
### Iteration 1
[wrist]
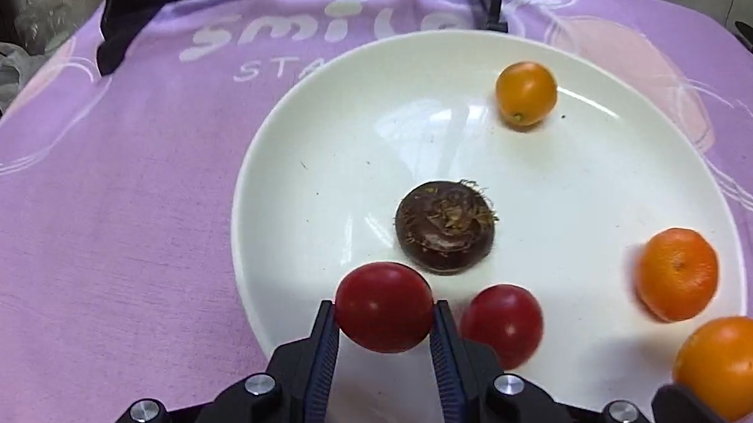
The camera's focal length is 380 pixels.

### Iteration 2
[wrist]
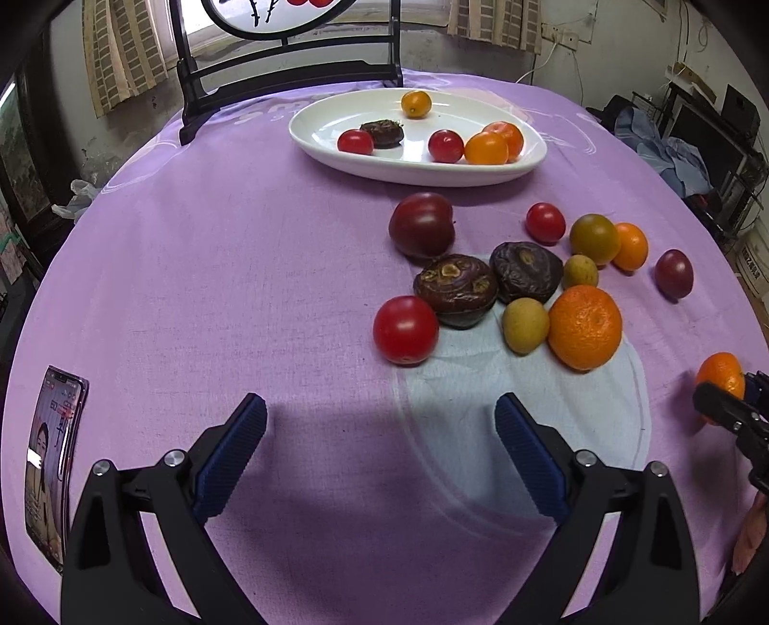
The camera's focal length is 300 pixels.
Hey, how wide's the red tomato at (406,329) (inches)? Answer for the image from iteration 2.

1.2in

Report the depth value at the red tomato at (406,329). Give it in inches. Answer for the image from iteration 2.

4.9in

